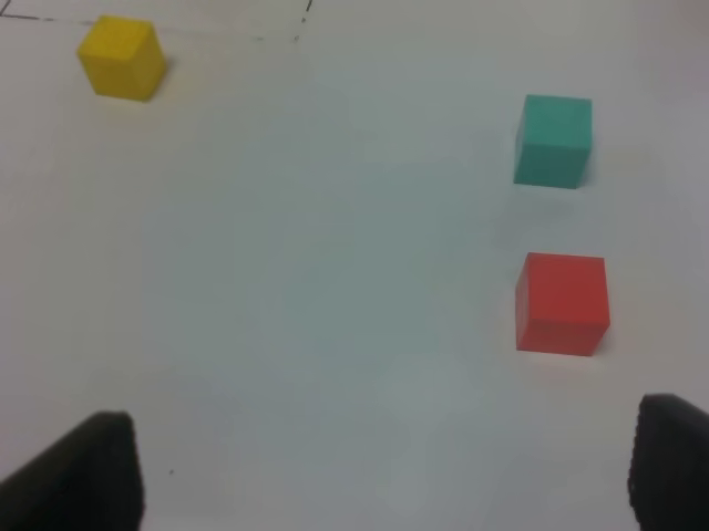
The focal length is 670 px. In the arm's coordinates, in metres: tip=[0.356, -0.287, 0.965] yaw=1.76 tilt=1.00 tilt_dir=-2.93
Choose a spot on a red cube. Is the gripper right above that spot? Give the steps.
Red cube: pixel (562, 302)
Where the gripper would land: below the picture
Offset right in the picture ≈ 0.095 m
Offset up in the picture ≈ 0.136 m
Picture right, in the arm's axes = (cos(yaw), sin(yaw)) = (cos(1.76), sin(1.76)) = (-0.188, 0.982)
Picture up, in the arm's axes = (-sin(yaw), cos(yaw)) = (-0.982, -0.188)
Move = offset right * picture right + offset up * picture up = 0.095 * (-0.188, 0.982) + 0.136 * (-0.982, -0.188) = (-0.151, 0.068) m
Goal = tip + move = (0.356, -0.287) + (-0.151, 0.068) = (0.205, -0.219) m
Length of the move = sqrt((-0.151)^2 + 0.068^2) = 0.166 m
Lined up (within 0.02 m)? 0.166 >= 0.02, so no
